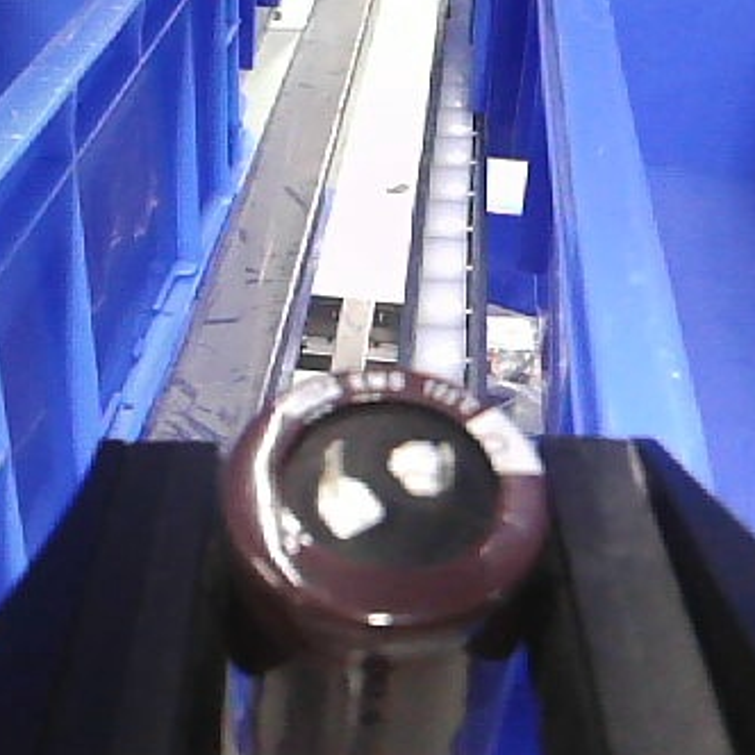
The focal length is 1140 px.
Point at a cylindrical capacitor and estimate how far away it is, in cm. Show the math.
Position in the image: (383, 496)
Edges: (237, 584), (519, 584)
Span in pixels = 519 - 237 = 282 px
Real span ~ 2.2 cm
Depth = focal length * real span / span in pixels = 1140 * 2.2 / 282 = 8.9 cm
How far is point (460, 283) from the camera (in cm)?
47.6
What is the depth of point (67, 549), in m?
0.09
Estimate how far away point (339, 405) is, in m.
0.10
